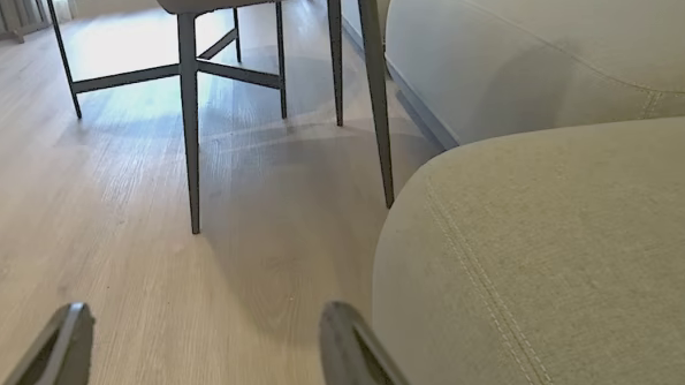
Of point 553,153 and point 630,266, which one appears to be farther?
point 553,153

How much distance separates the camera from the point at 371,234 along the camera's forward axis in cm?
107.3

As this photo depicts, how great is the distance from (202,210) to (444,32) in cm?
59.9

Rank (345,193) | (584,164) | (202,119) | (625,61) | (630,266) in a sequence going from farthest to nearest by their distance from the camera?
1. (202,119)
2. (345,193)
3. (625,61)
4. (584,164)
5. (630,266)

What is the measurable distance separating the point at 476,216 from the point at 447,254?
0.121 ft

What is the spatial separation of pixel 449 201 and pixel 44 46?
2996 millimetres

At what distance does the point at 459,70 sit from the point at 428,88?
18.1cm

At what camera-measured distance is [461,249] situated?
0.434 m

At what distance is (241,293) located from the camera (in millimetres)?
929

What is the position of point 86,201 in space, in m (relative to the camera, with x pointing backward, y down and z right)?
(-1.247, 0.017, -0.596)

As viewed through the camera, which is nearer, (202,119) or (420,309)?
(420,309)

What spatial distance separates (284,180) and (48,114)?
1.081 metres

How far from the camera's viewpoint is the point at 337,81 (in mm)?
1540

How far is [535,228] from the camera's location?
1.364 ft

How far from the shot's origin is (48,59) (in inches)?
100.73

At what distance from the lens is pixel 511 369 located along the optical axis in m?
0.347

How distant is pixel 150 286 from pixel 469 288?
0.687 meters

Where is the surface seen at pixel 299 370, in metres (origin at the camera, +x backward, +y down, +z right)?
(-0.774, 0.243, -0.057)

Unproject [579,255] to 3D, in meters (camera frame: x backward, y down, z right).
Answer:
(-0.382, 0.039, 0.138)

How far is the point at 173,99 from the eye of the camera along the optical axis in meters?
1.845

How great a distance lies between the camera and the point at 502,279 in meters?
0.390

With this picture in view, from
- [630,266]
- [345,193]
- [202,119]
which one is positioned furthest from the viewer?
[202,119]
